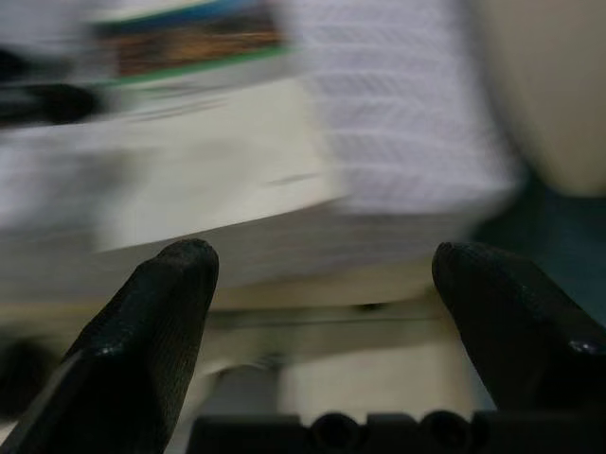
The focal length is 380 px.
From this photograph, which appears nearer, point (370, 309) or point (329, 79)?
point (329, 79)

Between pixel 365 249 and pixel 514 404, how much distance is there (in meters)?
0.370

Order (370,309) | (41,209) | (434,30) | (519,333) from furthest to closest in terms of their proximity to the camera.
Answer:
1. (370,309)
2. (434,30)
3. (41,209)
4. (519,333)

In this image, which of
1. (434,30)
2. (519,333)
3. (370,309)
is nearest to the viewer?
(519,333)

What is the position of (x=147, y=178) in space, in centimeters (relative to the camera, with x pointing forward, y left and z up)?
(32.7, 13.3, 3.9)

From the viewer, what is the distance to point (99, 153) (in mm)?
333

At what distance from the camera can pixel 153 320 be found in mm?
63

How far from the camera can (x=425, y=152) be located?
1.141 ft

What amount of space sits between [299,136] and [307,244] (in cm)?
12.1

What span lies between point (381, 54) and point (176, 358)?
37.4 cm

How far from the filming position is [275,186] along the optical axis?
325 mm

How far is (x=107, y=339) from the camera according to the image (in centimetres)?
5.8

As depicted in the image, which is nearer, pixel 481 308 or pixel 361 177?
pixel 481 308

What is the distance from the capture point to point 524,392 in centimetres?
6.8

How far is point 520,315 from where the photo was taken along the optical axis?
0.221 feet

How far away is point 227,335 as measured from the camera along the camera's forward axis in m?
0.764

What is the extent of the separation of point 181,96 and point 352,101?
0.520ft

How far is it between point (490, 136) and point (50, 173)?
39.5cm

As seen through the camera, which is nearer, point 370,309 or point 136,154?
point 136,154

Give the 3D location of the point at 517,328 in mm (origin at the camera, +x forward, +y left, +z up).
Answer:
(68, -38, -19)

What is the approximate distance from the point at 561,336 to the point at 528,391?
14mm

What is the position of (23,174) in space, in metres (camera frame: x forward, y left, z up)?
(0.329, 0.242, 0.043)

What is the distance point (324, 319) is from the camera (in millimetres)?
794
